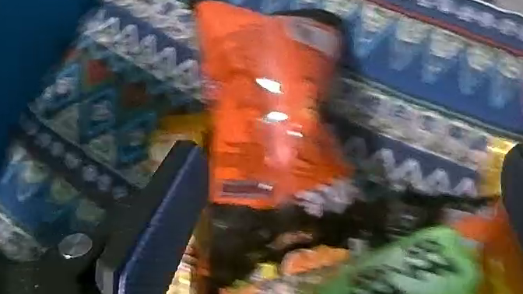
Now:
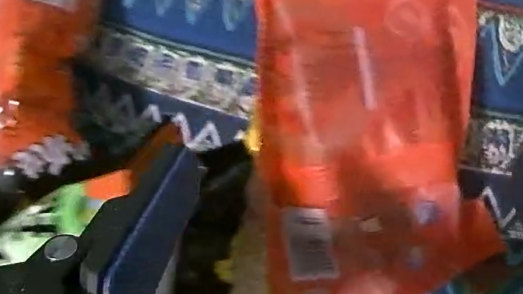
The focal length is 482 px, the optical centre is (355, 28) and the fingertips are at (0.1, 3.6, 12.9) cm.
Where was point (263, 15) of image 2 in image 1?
out of view
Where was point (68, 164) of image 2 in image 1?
[350, 204]
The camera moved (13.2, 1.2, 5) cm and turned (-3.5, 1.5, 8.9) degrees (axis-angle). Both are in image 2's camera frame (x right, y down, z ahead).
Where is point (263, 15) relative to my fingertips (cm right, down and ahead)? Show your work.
In image 1: out of view, so can't triangulate
Depth ≈ 19.9 cm
Right of the camera = (x - centre x) * depth / focal length = (263 - 355) * 19.9 / 482 = -3.8 cm
Down from the camera = (y - centre y) * depth / focal length = (15 - 28) * 19.9 / 482 = -0.5 cm
Offset = (right, down, depth) - fingertips = (-3.8, -0.5, 19.9) - (0.1, 3.6, 12.9) = (-3.9, -4.1, 7.0) cm
Would the fingertips close on that exact spot? no
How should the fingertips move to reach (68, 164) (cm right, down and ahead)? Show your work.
In image 1: (350, 204)
Lens distortion: too large to triangulate
Depth ≈ 18.4 cm
Right of the camera ≈ -13.0 cm
Down from the camera ≈ 6.2 cm
Offset = (right, down, depth) - fingertips = (-13.0, 6.2, 18.4) - (0.1, 3.6, 12.9) = (-13.1, 2.6, 5.5) cm
Would the fingertips close on that exact spot? no
